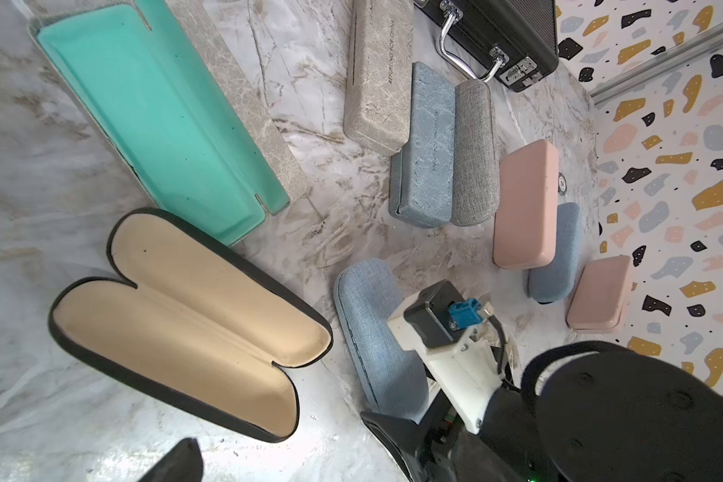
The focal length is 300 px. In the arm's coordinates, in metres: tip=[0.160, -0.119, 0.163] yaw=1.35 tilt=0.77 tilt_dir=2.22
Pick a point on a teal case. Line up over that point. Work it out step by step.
Teal case: pixel (128, 62)
Where the gripper would land: (218, 370)
Error right in the image: about -0.065 m
Error up in the image: about 0.201 m
Image right, in the arm's axes = (cos(yaw), sin(yaw)) = (cos(1.35), sin(1.35)) = (0.219, 0.976)
Image up, in the arm's axes = (-sin(yaw), cos(yaw)) = (-0.976, 0.219)
Move = error right * image right + error up * image up = -0.065 * (0.219, 0.976) + 0.201 * (-0.976, 0.219) = (-0.210, -0.019) m
New position = tip + move = (0.160, -0.119) + (-0.210, -0.019) = (-0.050, -0.138) m
Length of the move = sqrt((-0.210)^2 + (-0.019)^2) = 0.211 m
Lined up already (within 0.02 m)? 0.211 >= 0.02, so no
